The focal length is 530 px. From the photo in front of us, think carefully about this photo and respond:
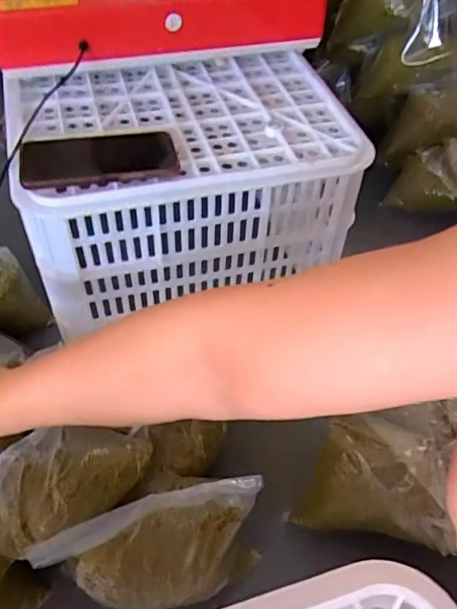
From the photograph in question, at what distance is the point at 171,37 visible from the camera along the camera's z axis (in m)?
0.70

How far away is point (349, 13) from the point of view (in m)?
1.05

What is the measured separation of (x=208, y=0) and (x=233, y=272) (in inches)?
14.00

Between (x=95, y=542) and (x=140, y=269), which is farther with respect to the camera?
(x=140, y=269)

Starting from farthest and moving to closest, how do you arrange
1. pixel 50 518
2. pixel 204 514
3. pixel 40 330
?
pixel 40 330, pixel 204 514, pixel 50 518

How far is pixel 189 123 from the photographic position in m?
0.65

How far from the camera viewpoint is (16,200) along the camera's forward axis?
54.1 cm

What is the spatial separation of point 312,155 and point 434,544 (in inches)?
17.93

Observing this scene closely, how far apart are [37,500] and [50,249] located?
0.27 metres

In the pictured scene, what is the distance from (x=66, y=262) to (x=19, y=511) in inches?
10.51

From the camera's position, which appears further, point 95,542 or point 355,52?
point 355,52

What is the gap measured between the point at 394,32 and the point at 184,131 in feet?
1.89

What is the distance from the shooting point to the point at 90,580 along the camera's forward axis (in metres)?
0.52

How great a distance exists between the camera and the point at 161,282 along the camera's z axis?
25.85 inches

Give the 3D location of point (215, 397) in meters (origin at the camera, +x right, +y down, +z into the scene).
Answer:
(-0.008, 0.058, 0.328)

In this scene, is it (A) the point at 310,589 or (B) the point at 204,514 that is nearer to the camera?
(A) the point at 310,589

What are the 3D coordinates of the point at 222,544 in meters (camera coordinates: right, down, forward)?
(-0.006, 0.259, 0.564)

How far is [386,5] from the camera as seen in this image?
0.97 m

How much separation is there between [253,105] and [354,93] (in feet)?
1.62

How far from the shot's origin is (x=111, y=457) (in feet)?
1.82

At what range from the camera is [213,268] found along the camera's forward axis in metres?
0.66

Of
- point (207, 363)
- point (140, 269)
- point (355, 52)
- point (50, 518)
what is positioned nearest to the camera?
point (207, 363)

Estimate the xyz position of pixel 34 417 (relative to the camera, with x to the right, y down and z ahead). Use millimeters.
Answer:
(-152, 88, 412)
